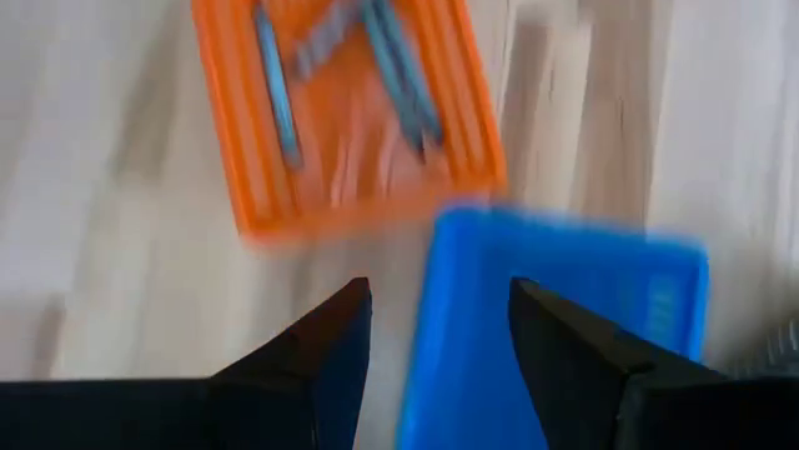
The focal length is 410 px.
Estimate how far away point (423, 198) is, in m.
0.169
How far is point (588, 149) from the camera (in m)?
0.225
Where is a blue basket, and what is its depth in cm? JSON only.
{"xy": [633, 275], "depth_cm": 17.7}
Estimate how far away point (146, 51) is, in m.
0.228
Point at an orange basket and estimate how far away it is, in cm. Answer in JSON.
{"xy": [365, 183], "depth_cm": 22.2}
